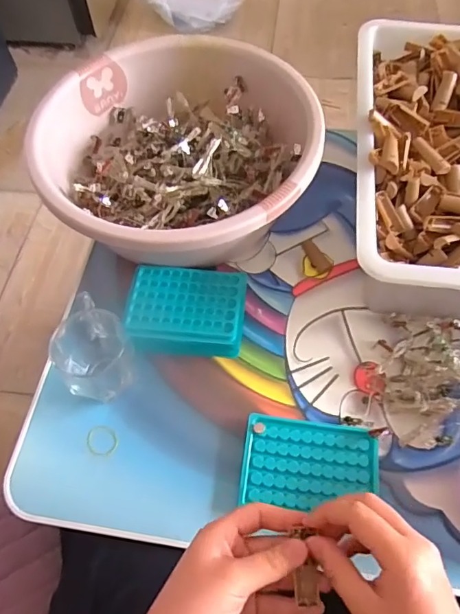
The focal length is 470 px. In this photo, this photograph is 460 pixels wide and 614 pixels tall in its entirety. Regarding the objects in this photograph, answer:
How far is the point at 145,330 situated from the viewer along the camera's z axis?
0.518m

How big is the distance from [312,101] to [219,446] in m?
0.403

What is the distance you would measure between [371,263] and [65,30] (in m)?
1.655

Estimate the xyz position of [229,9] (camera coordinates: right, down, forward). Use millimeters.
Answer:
(-1, -1096, 1738)

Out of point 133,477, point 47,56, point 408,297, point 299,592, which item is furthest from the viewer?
point 47,56

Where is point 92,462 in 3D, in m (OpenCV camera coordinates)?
(-0.142, 0.161, 0.486)

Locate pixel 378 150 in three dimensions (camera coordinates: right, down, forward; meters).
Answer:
(0.159, -0.167, 0.504)

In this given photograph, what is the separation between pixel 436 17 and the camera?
1809 mm

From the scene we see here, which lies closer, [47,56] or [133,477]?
[133,477]

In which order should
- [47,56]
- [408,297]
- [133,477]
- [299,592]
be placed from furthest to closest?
[47,56] > [408,297] > [133,477] > [299,592]

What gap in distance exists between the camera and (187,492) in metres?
0.480

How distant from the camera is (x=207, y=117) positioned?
2.088 ft

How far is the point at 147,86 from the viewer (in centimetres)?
64.3

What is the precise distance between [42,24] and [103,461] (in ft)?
5.424

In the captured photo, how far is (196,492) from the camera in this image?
0.479 metres

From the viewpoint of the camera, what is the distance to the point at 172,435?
1.649 feet

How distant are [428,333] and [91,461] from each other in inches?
15.33

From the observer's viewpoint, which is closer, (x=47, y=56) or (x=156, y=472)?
(x=156, y=472)

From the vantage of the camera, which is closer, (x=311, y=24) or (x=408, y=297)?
(x=408, y=297)

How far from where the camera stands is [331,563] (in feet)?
1.029

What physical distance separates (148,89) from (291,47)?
4.286ft

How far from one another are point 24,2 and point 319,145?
4.914 feet

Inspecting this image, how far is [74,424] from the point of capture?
0.499m
